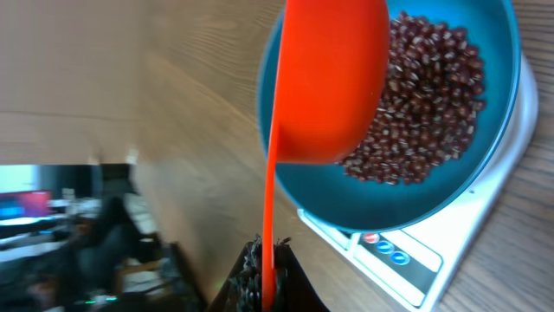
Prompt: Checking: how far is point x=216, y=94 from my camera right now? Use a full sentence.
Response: From where the picture was taken, point x=216, y=94 is about 49.3 cm away.

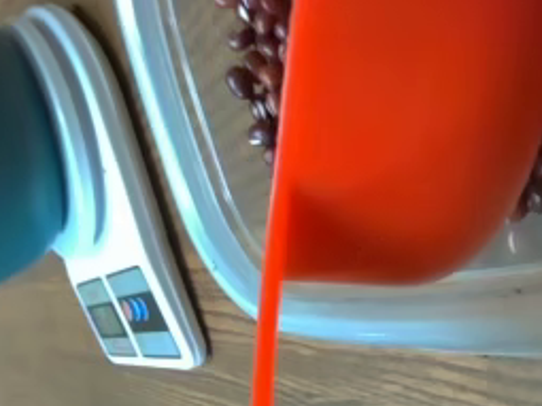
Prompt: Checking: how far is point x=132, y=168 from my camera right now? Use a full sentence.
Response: From where the picture was taken, point x=132, y=168 is about 36.2 cm away.

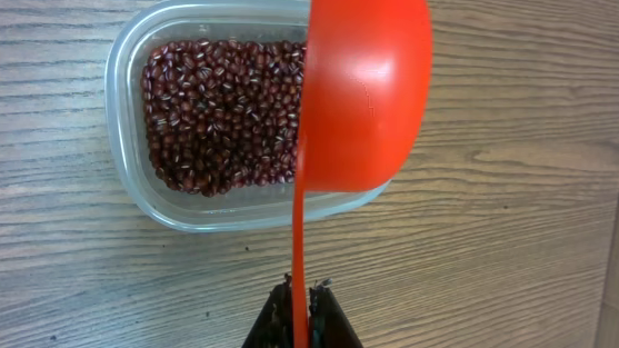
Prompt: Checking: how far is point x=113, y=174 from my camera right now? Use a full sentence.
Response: From where the picture was taken, point x=113, y=174 is about 23.2 cm away.

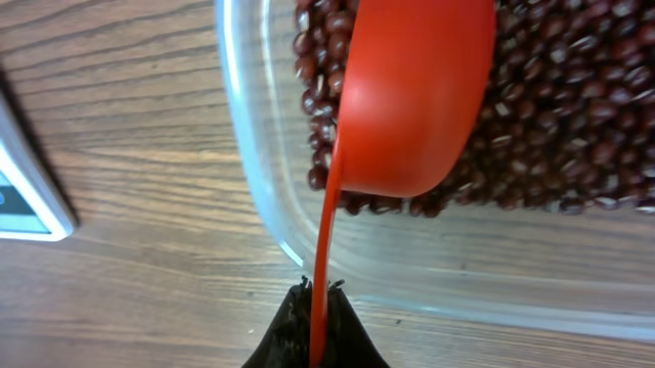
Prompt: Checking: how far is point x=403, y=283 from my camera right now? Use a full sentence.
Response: From where the picture was taken, point x=403, y=283 is about 19.0 cm away.

